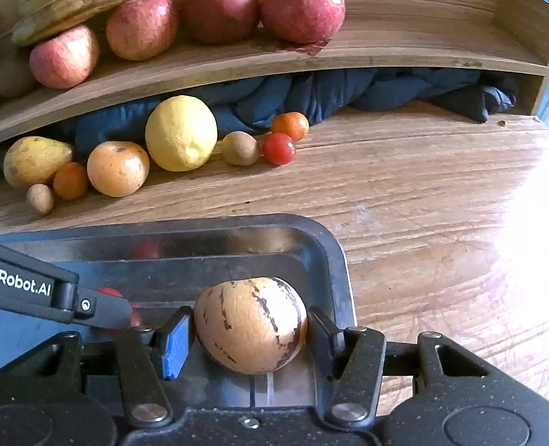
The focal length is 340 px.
Find out if the spot at pixel 419,209 is farther than 37 cm from the camera
True or false?
false

Looking at this photo, what's the depth of the shelf at 383,51? Give it in cm.
It's roughly 25.3 cm from the lens.

How far is the spot at pixel 147,200 from the spot at pixel 38,114? Give it in cm.
Close to 13.6 cm.

